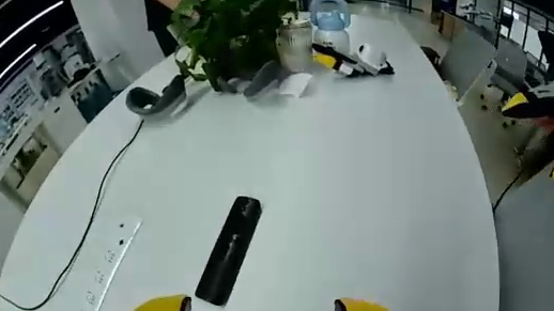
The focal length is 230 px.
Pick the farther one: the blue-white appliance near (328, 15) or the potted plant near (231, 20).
blue-white appliance
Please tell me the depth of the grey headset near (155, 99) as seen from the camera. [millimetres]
522
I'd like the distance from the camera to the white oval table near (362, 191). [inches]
11.9
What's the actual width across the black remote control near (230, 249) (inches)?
1.6
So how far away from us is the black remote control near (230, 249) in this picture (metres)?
0.273
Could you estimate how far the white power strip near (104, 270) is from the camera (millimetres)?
287
